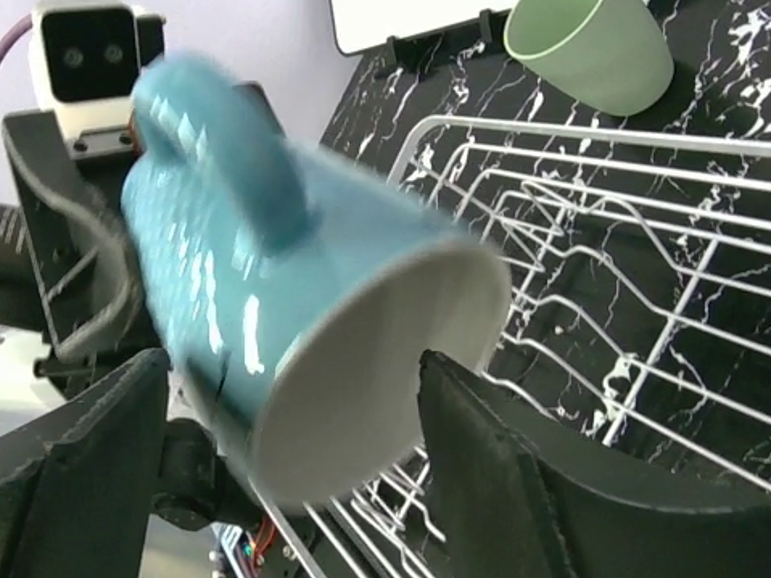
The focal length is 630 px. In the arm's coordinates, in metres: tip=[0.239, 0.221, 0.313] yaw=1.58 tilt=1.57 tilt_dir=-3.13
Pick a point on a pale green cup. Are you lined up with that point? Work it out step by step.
Pale green cup: pixel (581, 28)
Where the gripper would land if lowered straight down: (288, 362)
Gap right in the picture ~ 0.057 m
Gap up in the picture ~ 0.279 m
Picture right, in the arm's axes = (cos(yaw), sin(yaw)) = (cos(1.58), sin(1.58)) = (-0.009, 1.000)
Picture up, in the arm's axes = (-sin(yaw), cos(yaw)) = (-1.000, -0.009)
Move = gap right * picture right + gap up * picture up = 0.057 * (-0.009, 1.000) + 0.279 * (-1.000, -0.009) = (-0.280, 0.054) m
New position = tip + move = (0.239, 0.221) + (-0.280, 0.054) = (-0.041, 0.275) m
Distance to move = sqrt((-0.280)**2 + 0.054**2) = 0.285 m
Lined up (within 0.02 m)? 0.285 >= 0.02, so no
